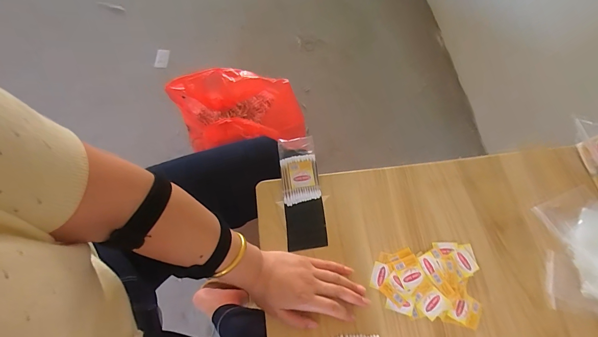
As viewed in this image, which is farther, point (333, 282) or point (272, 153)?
point (272, 153)

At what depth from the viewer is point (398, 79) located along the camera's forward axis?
137.9 cm

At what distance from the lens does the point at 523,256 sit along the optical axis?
1.555ft

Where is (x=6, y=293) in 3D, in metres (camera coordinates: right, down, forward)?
(-0.153, 0.065, 0.164)

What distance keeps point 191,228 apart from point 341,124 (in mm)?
1113

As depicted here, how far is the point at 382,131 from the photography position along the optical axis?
139.9 cm

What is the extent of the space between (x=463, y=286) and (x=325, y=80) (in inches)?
38.31

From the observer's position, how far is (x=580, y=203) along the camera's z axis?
1.631 feet

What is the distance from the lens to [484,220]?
0.501 m

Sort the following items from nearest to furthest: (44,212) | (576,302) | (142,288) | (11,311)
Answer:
(11,311) → (44,212) → (142,288) → (576,302)

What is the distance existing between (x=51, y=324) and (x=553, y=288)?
58.6 cm

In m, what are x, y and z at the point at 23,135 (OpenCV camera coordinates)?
(-0.174, -0.021, 0.197)

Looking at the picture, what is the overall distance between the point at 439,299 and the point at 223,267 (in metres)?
0.310

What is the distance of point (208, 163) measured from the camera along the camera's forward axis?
57.4 centimetres

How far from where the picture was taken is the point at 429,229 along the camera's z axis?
50.1 centimetres

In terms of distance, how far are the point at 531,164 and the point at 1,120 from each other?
0.670 metres

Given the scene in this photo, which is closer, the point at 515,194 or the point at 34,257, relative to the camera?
the point at 34,257

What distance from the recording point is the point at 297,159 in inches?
20.77

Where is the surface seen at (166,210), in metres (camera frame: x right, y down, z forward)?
(-0.126, 0.040, 0.299)

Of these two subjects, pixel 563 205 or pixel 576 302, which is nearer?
pixel 576 302

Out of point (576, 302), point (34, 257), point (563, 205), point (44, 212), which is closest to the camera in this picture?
point (34, 257)

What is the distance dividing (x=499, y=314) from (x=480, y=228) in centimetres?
12.3

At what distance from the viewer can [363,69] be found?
50.86 inches
